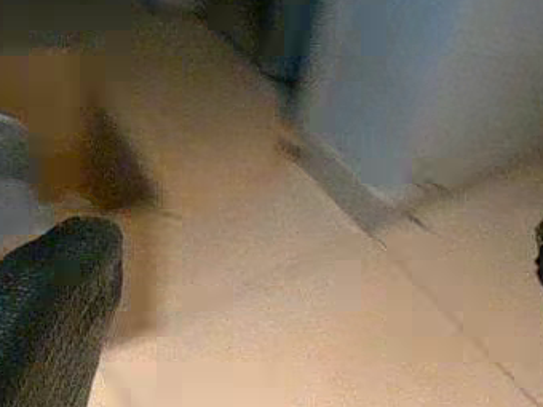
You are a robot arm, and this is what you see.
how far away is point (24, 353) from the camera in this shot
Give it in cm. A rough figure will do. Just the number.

7

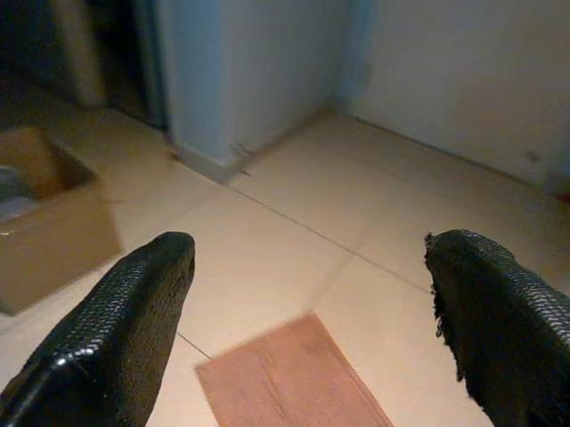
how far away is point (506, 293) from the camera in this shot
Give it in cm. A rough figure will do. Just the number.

7

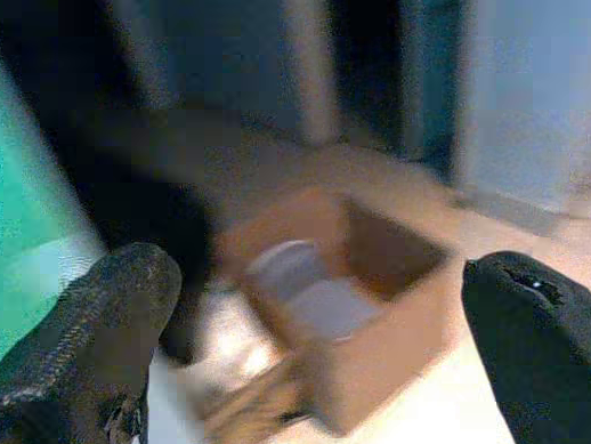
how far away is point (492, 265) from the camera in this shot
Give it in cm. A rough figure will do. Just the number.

9

